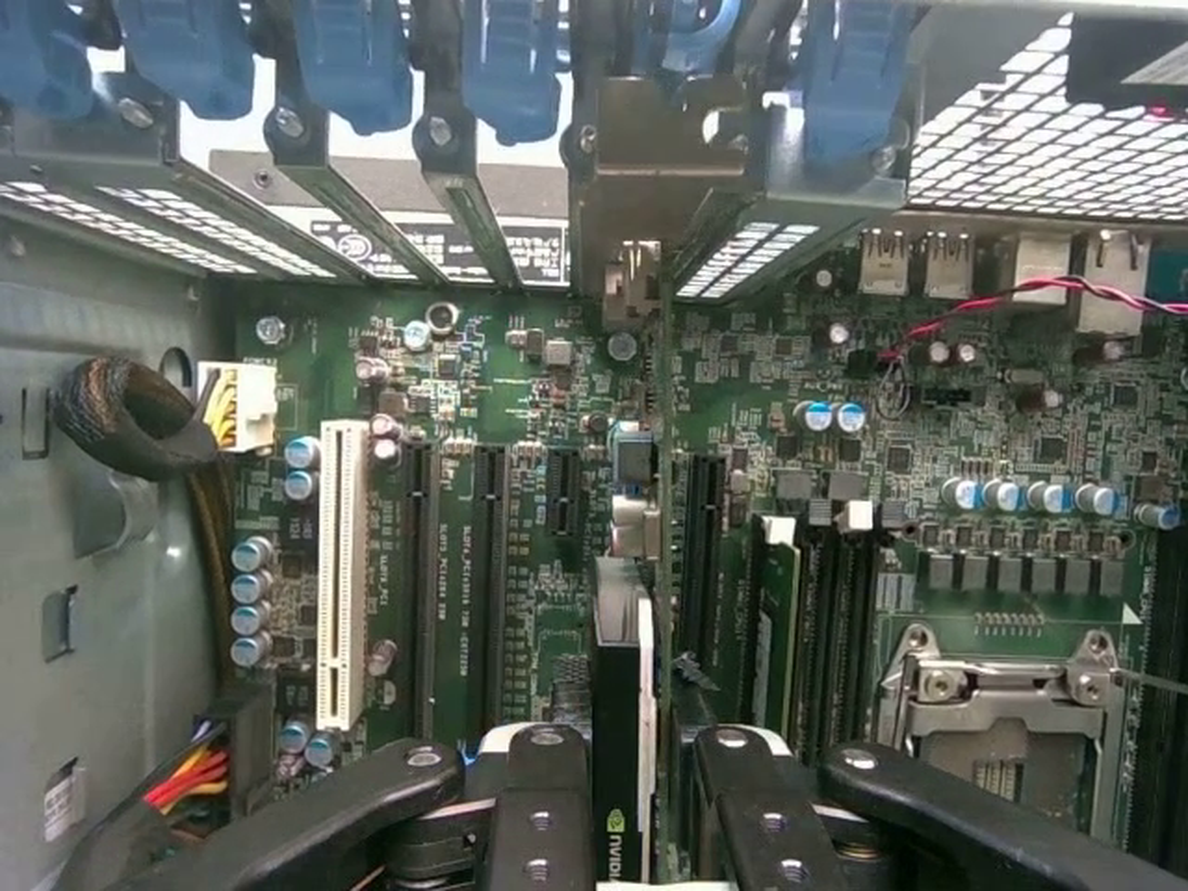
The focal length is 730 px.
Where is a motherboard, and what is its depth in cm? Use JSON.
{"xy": [897, 552], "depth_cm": 21.6}
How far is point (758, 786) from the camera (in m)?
0.09
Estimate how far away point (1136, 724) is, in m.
0.22
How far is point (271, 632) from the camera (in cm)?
21.1
